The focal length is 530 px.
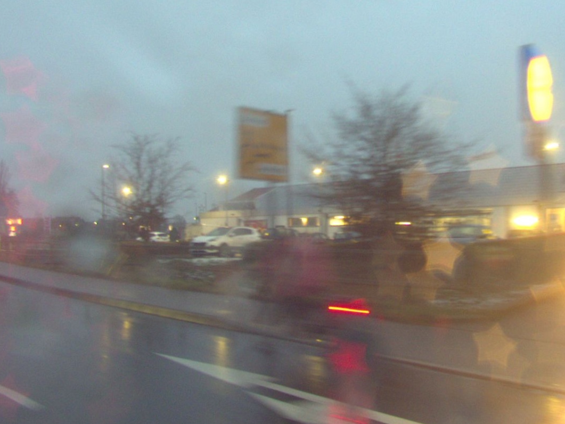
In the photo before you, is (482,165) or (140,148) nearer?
(482,165)

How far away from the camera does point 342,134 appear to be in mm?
18384

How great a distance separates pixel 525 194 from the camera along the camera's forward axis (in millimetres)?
44118

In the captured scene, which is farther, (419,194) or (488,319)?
(419,194)

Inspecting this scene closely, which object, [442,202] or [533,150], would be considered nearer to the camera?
[533,150]

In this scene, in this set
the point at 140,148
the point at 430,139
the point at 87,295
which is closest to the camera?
the point at 87,295

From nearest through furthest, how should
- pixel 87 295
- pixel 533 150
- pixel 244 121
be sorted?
1. pixel 244 121
2. pixel 87 295
3. pixel 533 150

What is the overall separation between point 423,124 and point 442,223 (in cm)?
336

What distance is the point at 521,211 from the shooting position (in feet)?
146

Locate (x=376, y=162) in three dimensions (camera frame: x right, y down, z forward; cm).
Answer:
(296, -152, 1686)

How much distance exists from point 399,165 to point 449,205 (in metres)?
2.07

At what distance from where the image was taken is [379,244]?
1803 centimetres

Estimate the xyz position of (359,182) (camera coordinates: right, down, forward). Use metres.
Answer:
(2.54, -0.94, 17.79)

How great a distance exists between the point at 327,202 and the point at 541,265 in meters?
10.5

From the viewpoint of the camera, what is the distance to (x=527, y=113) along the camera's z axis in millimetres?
14155

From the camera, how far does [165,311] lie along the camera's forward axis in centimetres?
1029

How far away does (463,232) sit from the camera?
56.7 ft

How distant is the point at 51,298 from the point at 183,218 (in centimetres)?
1666

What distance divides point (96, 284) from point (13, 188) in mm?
29896

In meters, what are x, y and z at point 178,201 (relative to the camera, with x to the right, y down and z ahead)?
(-6.14, -0.58, 31.09)

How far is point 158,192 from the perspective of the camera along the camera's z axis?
31658mm

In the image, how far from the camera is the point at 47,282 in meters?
17.1

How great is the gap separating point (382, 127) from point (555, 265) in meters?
6.80
